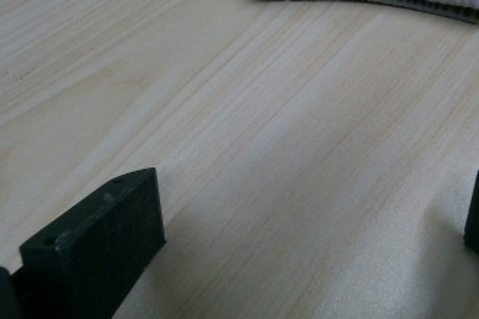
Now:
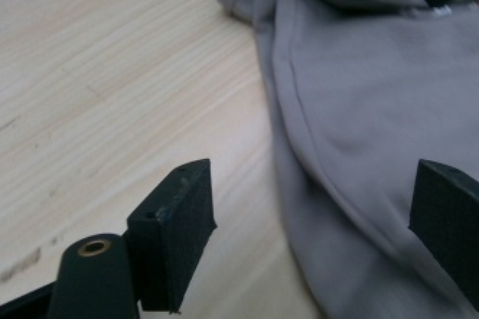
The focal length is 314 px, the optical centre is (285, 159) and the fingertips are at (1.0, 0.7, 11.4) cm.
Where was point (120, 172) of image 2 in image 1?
[58, 72]
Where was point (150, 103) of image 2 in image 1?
out of view
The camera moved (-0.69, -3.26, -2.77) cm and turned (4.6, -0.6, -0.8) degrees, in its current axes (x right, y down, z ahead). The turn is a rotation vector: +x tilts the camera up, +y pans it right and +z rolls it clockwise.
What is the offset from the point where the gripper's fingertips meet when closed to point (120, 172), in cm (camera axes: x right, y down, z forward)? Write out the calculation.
In image 1: (58, 72)
Lens distortion: small
Corrected for the turn = (58, 72) rotated by (-4.6, 0.6, 0.8) degrees = (68, 96)
Disparity in y = 96 − 172 = -76 px
Pixels from centre = 96 − 159 = -63 px
Depth = (focal length × move down − pixels from centre × move ahead) ÷ disparity = (314 × (-3.26) − (-63) × (-2.77)) ÷ (-76) = (-1023.64 − 174.51) ÷ (-76) = -1198.15 ÷ (-76) = 15.8 cm
Right of the camera = (x − centre x) × depth ÷ focal length = (120 − 285) × 15.8 ÷ 314 = -8.3 cm
Down from the camera = (y − centre y) × depth ÷ focal length = (172 − 159) × 15.8 ÷ 314 = 0.7 cm
Offset = (right, down, depth) − fingertips = (-8.3, 0.7, 15.8) − (1.0, 0.7, 11.4) = (-9.3, 0.0, 4.4) cm
Between the fingers? no
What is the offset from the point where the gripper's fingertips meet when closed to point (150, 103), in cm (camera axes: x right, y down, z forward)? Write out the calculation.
In image 1: out of view, so can't triangulate
Depth ≈ 18.1 cm
Right of the camera = (x − centre x) × depth ÷ focal length = (150 − 285) × 18.1 ÷ 314 = -7.8 cm
Down from the camera = (y − centre y) × depth ÷ focal length = (103 − 159) × 18.1 ÷ 314 = -3.2 cm
Offset = (right, down, depth) − fingertips = (-7.8, -3.2, 18.1) − (1.0, 0.7, 11.4) = (-8.8, -3.9, 6.7) cm
Between the fingers? no
